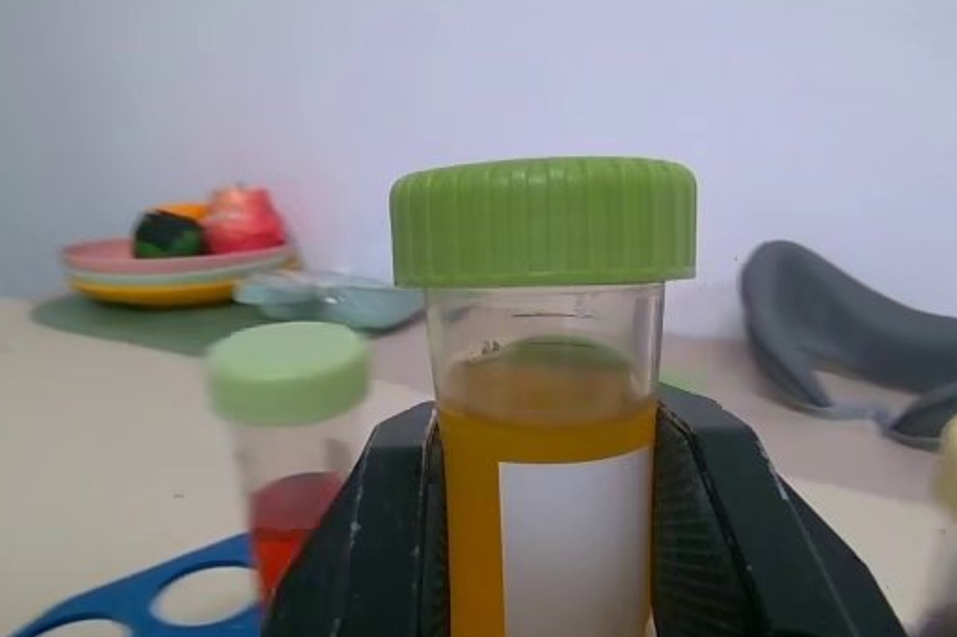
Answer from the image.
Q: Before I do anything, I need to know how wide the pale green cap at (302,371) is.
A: 3.3 cm.
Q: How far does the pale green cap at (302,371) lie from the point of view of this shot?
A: 14.5 cm.
